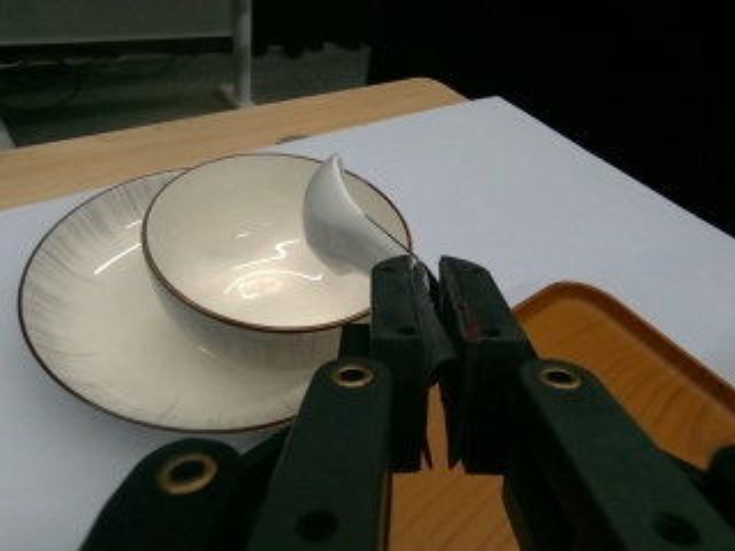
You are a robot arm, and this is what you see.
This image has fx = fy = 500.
Input: Kindly provide the distance between the white bowl at pixel (235, 246) and the brown-rimmed plate at pixel (72, 320). In centimeters, please.
Output: Roughly 8cm in a straight line.
Input: Kindly provide the distance between pixel (584, 212) and pixel (81, 125). In centimeters, please.
Output: Roughly 159cm in a straight line.
Input: Kindly provide the distance between pixel (334, 313) and pixel (97, 251). In centimeters, please.
Output: Roughly 13cm in a straight line.
Input: Kindly provide the distance between pixel (669, 272) and pixel (70, 343). In centimeters, please.
Output: Roughly 40cm in a straight line.
